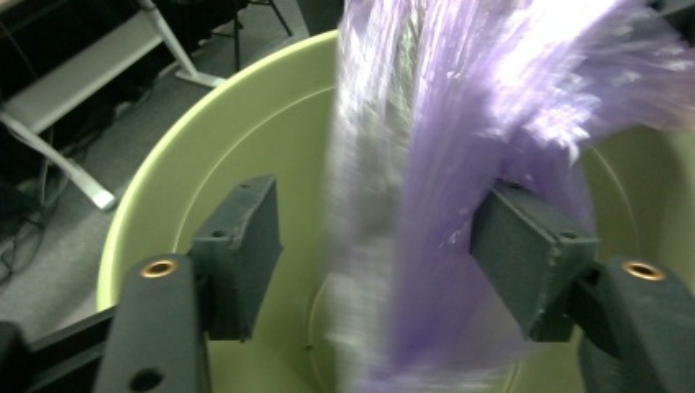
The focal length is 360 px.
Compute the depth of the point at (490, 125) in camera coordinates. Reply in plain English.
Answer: 0.098m, roughly.
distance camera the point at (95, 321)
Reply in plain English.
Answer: Its depth is about 0.070m.
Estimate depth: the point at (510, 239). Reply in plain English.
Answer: 0.080m.
